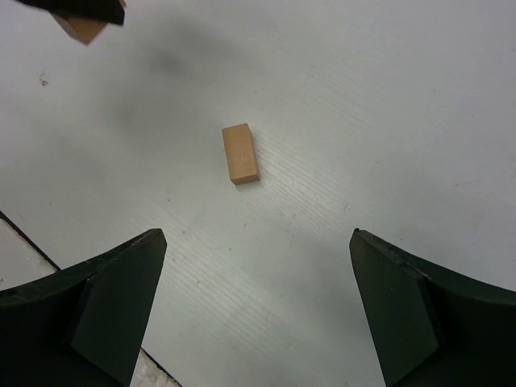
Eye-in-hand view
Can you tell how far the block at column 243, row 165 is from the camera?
roughly 283 millimetres
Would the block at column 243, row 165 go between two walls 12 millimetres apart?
no
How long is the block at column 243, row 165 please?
roughly 52 millimetres
